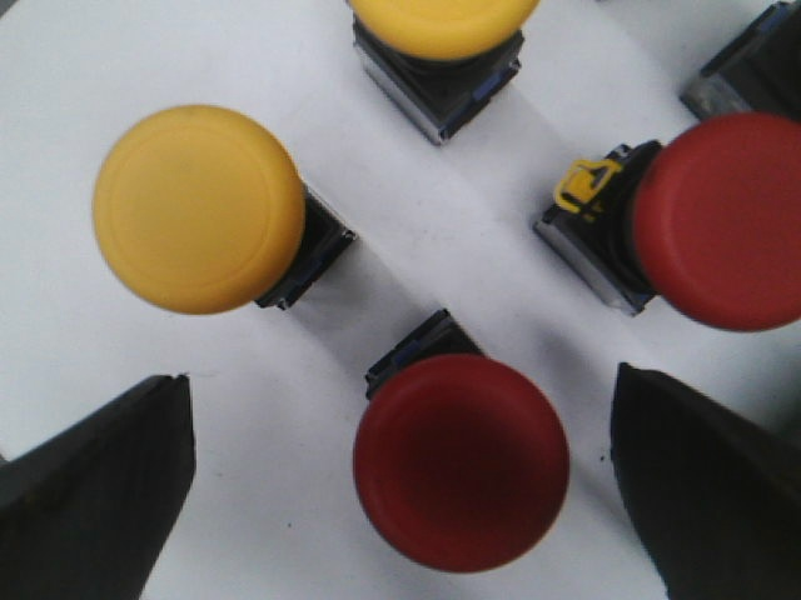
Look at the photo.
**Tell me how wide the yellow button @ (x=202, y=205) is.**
37 millimetres.

